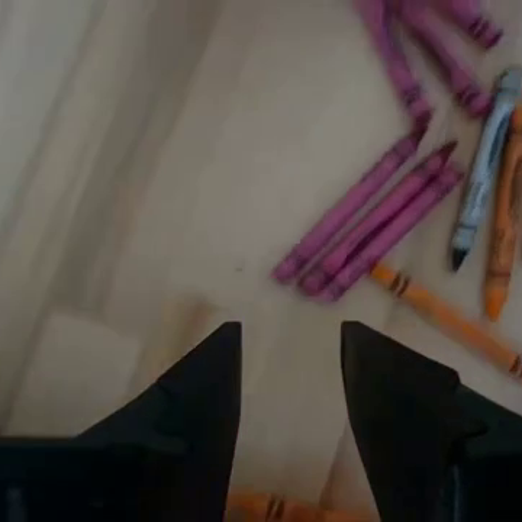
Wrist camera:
<question>Which answer, left or right, is the true side of the gripper where the magenta crayon seen at (416, 180) sits in the camera view?</question>
<answer>right</answer>
<question>From the viewpoint of someone looking out from the camera, is the magenta crayon seen at (416, 180) on their right or left?</question>
<answer>right</answer>
